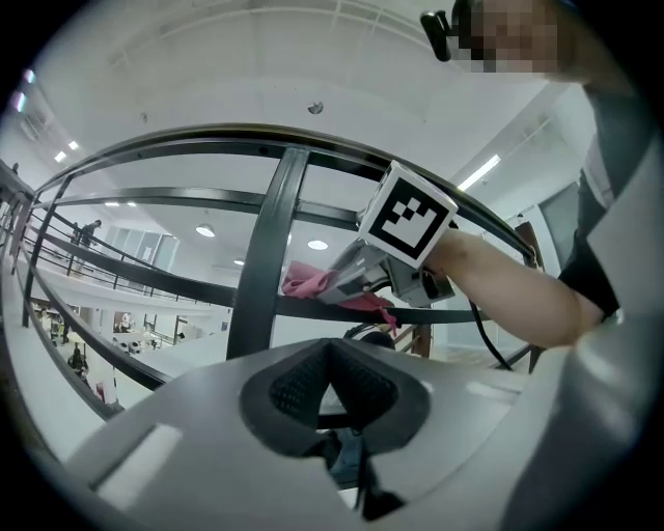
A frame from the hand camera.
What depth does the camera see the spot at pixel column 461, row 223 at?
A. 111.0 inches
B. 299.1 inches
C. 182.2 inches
A

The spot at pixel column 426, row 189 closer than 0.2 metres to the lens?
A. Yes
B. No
A

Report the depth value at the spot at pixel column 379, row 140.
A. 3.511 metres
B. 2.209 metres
B

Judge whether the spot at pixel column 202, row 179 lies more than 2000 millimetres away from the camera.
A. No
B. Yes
B

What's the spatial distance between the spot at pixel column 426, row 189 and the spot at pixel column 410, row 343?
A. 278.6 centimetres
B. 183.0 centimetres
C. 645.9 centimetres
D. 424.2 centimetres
B

